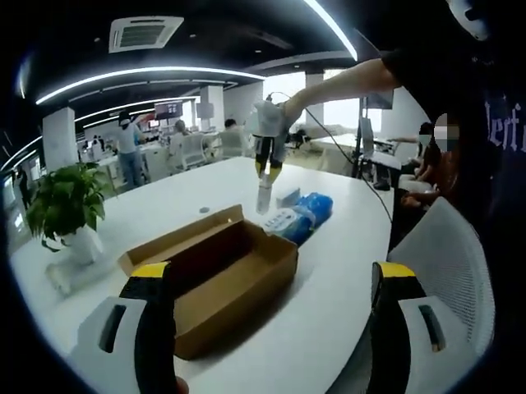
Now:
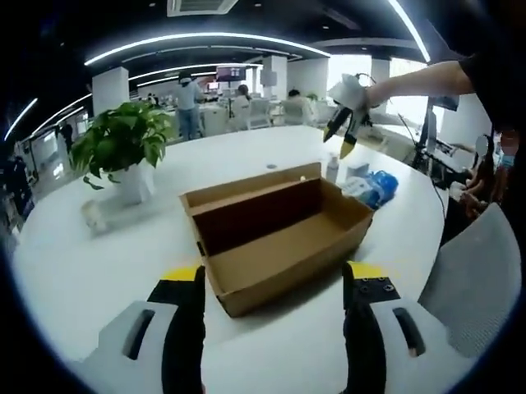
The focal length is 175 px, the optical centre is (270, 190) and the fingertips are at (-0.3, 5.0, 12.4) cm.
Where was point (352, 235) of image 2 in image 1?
[279, 270]
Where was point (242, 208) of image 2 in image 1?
[179, 258]
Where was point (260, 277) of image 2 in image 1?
[199, 320]
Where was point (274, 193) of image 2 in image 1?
[205, 241]
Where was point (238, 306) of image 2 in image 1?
[188, 350]
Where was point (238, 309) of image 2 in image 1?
[189, 353]
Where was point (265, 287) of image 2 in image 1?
[205, 330]
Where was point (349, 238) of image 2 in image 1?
[277, 273]
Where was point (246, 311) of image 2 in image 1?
[195, 354]
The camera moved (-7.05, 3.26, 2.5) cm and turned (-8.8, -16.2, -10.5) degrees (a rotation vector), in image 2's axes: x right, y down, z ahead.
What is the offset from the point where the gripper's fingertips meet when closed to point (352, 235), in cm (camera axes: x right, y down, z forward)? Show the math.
In image 1: (279, 270)
Lens distortion: too large to triangulate
Depth ≈ 25.4 cm
Right of the camera ≈ 13.2 cm
Down from the camera ≈ 7.3 cm
From the fingertips = (right, down, depth) - fingertips = (13.2, 7.3, 25.4) - (-0.3, 5.0, 12.4) = (13.5, 2.3, 13.0) cm
Between the fingers? no
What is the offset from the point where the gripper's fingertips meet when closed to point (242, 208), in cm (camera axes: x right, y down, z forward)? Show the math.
In image 1: (179, 258)
Lens distortion: too large to triangulate
Depth ≈ 30.9 cm
Right of the camera ≈ -5.1 cm
Down from the camera ≈ 3.2 cm
From the fingertips = (right, down, depth) - fingertips = (-5.1, 3.2, 30.9) - (-0.3, 5.0, 12.4) = (-4.8, -1.8, 18.5) cm
Between the fingers? no
